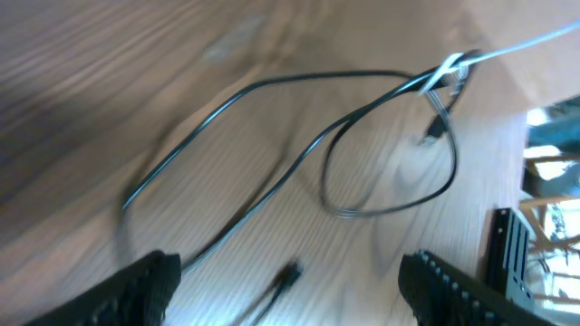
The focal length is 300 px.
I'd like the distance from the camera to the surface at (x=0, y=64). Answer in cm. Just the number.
17.5
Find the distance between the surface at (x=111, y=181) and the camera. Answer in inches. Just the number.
7.5
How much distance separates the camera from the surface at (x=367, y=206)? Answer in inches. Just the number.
12.2
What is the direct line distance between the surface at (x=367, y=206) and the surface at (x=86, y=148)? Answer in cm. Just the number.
25.1
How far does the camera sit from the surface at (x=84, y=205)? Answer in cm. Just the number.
18.0
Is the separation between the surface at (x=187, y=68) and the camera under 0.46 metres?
yes
